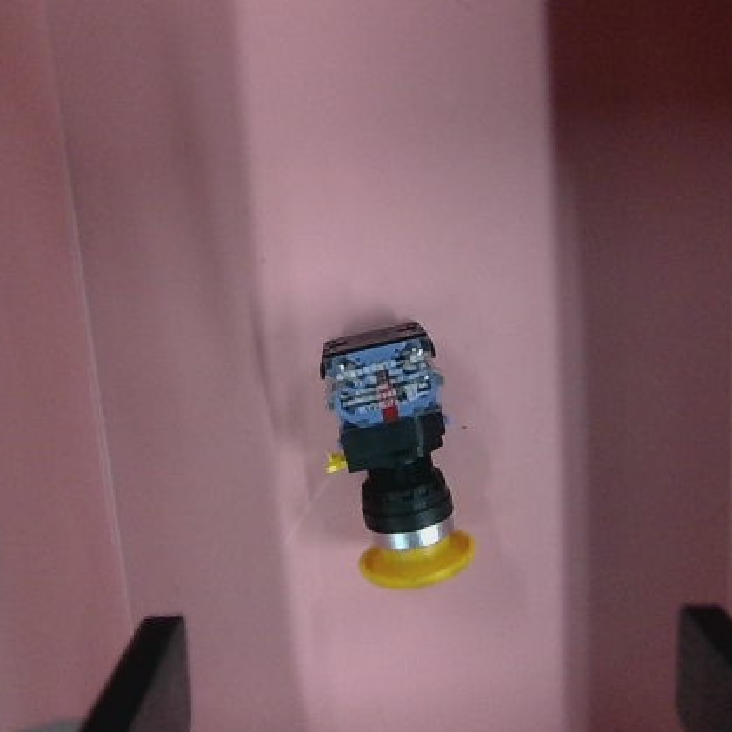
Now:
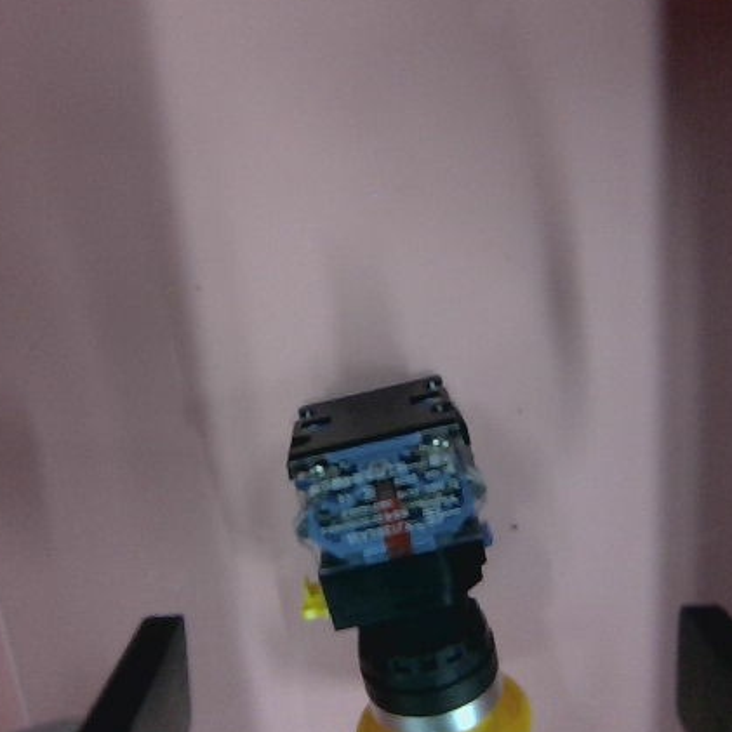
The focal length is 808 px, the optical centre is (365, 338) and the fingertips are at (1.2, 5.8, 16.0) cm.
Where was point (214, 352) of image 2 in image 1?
[272, 303]
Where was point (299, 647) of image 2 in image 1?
[319, 513]
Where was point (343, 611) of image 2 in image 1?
[356, 457]
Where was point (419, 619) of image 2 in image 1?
[402, 467]
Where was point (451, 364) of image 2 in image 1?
[423, 315]
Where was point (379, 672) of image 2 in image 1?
[375, 506]
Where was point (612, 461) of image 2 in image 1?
[528, 384]
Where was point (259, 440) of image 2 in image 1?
[298, 363]
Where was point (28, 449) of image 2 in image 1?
[143, 369]
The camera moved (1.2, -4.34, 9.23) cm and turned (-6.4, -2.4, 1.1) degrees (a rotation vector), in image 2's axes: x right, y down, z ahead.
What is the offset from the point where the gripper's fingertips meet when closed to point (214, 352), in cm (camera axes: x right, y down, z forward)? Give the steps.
Same point in image 1: (272, 303)
Lens distortion: small
Corrected for the turn = (272, 303) rotated by (6.4, 2.4, -1.1) degrees = (304, 214)
Shift in y = 214 - 352 = -138 px
Pixels from centre = 214 - 338 = -124 px
Depth = (focal length * move down - pixels from centre * move ahead) / shift = (808 * (-4.34) - (-124) * 9.23) / (-138) = (-3506.72 - (-1144.52)) / (-138) = -2362.2 / (-138) = 17.1 cm
Right of the camera = (x - centre x) * depth / focal length = (214 - 365) * 17.1 / 808 = -3.2 cm
Down from the camera = (y - centre y) * depth / focal length = (352 - 338) * 17.1 / 808 = 0.3 cm
Offset = (right, down, depth) - fingertips = (-3.2, 0.3, 17.1) - (1.2, 5.8, 16.0) = (-4.4, -5.5, 1.1) cm
Is that point where the fingertips would close? no
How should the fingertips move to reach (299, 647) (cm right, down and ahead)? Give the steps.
Same point in image 1: (319, 513)
Lens distortion: small
Corrected for the turn = (319, 513) rotated by (6.4, 2.4, -1.1) degrees = (356, 421)
Shift in y = 421 - 647 = -226 px
Pixels from centre = 421 - 338 = 83 px
Depth = (focal length * move down - pixels from centre * move ahead) / shift = (808 * (-4.34) - 83 * 9.23) / (-226) = (-3506.72 - 766.09) / (-226) = -4272.81 / (-226) = 18.9 cm
Right of the camera = (x - centre x) * depth / focal length = (299 - 365) * 18.9 / 808 = -1.5 cm
Down from the camera = (y - centre y) * depth / focal length = (647 - 338) * 18.9 / 808 = 7.2 cm
Offset = (right, down, depth) - fingertips = (-1.5, 7.2, 18.9) - (1.2, 5.8, 16.0) = (-2.7, 1.4, 2.9) cm
Is that point where the fingertips would close? no
